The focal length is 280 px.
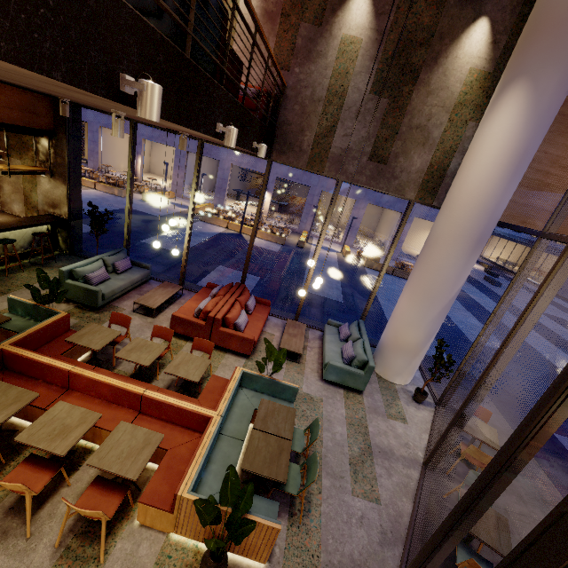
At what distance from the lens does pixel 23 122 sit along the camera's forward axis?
7.40m

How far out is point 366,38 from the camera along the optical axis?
6531 millimetres

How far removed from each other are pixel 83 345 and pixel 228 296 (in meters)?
3.58

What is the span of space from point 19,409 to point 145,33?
4.58 meters

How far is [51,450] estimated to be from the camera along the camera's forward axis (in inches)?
133

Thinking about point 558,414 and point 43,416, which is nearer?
point 558,414

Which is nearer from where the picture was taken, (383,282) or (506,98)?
(506,98)

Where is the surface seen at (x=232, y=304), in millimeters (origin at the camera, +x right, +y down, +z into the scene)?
(-1399, 562, 7652)

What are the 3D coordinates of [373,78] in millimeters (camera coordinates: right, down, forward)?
(2126, -4897, 6770)

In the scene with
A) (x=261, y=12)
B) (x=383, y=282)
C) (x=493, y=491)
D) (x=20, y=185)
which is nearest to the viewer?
(x=493, y=491)

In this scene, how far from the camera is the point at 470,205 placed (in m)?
6.04

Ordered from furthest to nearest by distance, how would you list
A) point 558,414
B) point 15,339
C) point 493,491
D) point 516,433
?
point 15,339 > point 493,491 > point 516,433 > point 558,414

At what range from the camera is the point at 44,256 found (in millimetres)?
9062

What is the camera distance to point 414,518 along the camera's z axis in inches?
176

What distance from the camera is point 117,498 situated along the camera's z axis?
3379mm

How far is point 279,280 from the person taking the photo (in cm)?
1348

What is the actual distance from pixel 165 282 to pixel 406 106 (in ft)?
26.8

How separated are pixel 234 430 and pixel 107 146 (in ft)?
99.9

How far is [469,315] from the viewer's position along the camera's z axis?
640 inches

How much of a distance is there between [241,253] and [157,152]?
2450cm

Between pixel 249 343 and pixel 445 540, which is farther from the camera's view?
pixel 249 343

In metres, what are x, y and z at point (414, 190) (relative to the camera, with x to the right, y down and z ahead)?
(3.42, -2.46, 7.47)

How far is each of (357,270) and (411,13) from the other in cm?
1373
